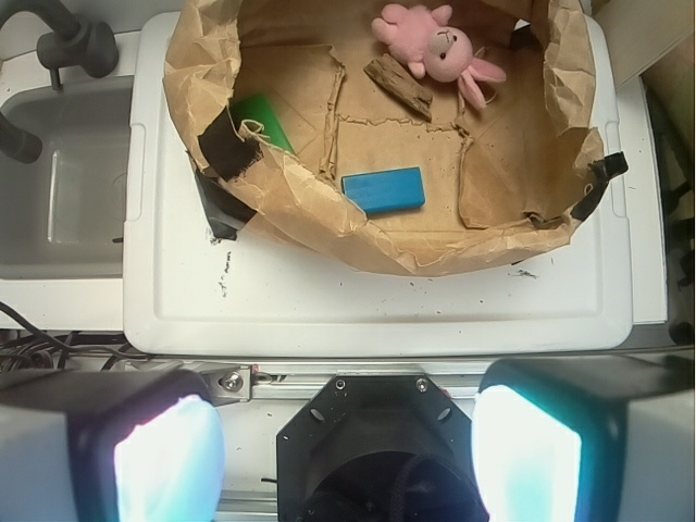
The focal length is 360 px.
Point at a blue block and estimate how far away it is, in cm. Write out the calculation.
Pixel: (382, 190)
Edge pixels: (381, 172), (386, 213)
Size in pixels = sqrt((386 - 381)**2 + (213 - 172)**2) = 41 px
True size ~ 3.2 cm
Distance from the camera = focal length * true size / size in pixels = 360 * 3.2 / 41 = 28.1 cm
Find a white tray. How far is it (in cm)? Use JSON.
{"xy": [359, 299], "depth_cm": 28.4}
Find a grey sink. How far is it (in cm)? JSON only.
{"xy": [61, 195], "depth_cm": 30.2}
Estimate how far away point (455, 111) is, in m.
0.293
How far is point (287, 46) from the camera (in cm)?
29.2
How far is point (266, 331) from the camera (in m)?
0.284
